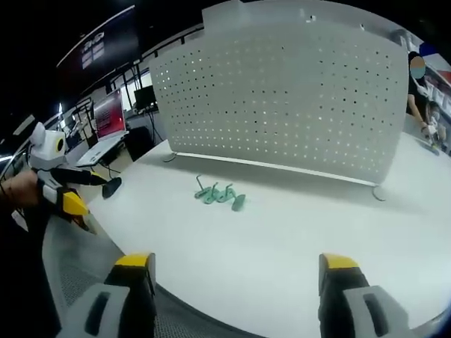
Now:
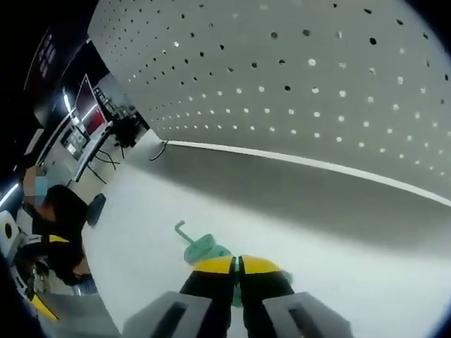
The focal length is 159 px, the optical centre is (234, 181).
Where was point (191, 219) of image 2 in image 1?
[199, 183]
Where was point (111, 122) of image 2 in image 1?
[128, 131]
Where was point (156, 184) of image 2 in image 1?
[173, 172]
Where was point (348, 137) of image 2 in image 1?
[270, 149]
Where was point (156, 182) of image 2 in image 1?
[173, 171]
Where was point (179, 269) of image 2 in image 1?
[192, 202]
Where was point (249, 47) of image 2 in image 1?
[237, 115]
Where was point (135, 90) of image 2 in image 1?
[172, 116]
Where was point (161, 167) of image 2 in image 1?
[174, 165]
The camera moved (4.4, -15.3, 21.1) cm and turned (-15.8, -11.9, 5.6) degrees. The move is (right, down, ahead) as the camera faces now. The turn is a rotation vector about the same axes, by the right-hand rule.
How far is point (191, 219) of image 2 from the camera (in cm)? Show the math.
Same point in image 1: (199, 183)
Lens distortion: small
Corrected for the turn = (199, 183) rotated by (15.8, 11.9, -5.6) degrees = (230, 140)
Shift in y = 140 - 219 = -79 px
Pixels from centre = 140 - 181 = -41 px
Depth = (focal length * move down - pixels from centre * move ahead) / shift = (159 * (-15.3) - (-41) * 21.1) / (-79) = (-2432.7 - (-865.1)) / (-79) = -1567.6 / (-79) = 19.8 cm
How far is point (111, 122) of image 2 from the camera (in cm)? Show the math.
Same point in image 1: (128, 131)
Lens distortion: too large to triangulate
Estimated depth ~ 43.9 cm
